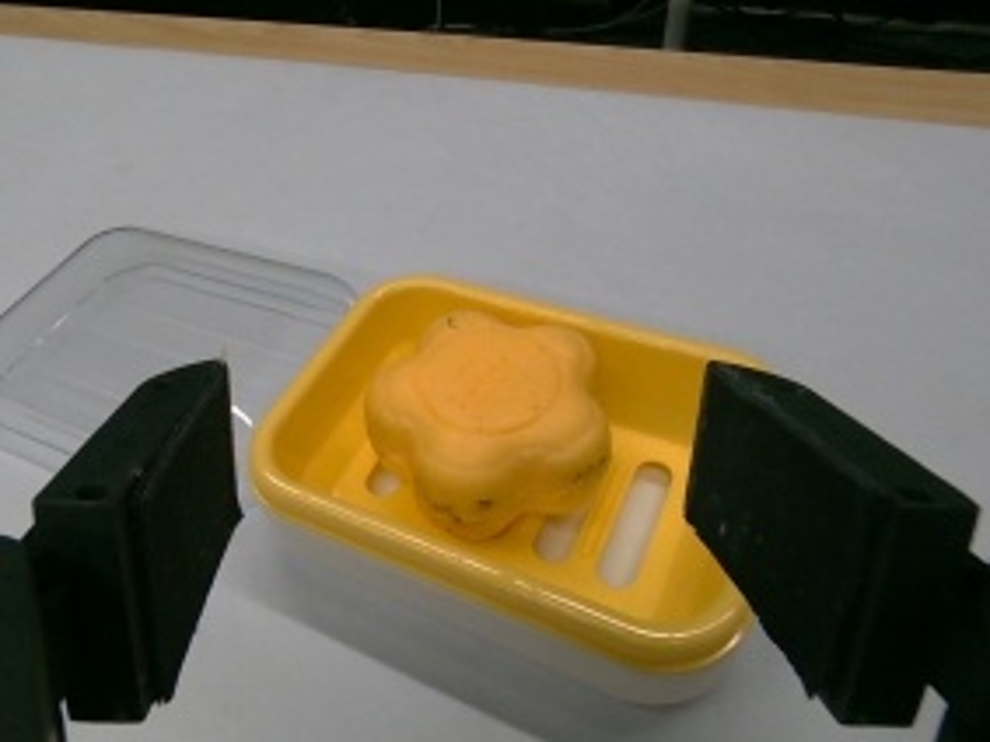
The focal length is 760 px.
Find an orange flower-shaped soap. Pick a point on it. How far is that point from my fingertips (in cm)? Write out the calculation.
Where the fingertips would meet: pixel (457, 429), depth ≈ 11.2 cm
Orange flower-shaped soap: pixel (488, 428), depth ≈ 18.6 cm
Ahead = object depth − fingertip depth = 18.6 − 11.2 = 7.4 cm
Right of the fingertips ≈ 1.3 cm
Down from the fingertips ≈ 0.4 cm
Total distance = √(ahead² + right² + down²) = √(7.4² + 1.3² + 0.4²) = 7.5 cm
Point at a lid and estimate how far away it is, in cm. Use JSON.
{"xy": [159, 302], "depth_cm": 30.9}
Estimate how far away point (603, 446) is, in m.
0.19
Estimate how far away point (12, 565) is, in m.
0.07
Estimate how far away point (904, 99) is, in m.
0.36
